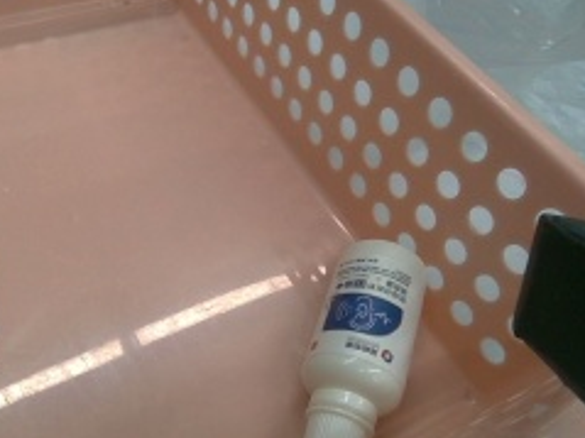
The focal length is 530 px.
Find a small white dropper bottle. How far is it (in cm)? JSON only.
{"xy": [358, 341], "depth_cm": 15.3}
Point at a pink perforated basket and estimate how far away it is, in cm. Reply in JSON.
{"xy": [395, 121], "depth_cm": 17.1}
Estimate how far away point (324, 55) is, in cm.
19.0
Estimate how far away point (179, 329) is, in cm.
18.3
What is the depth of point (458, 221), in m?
0.161
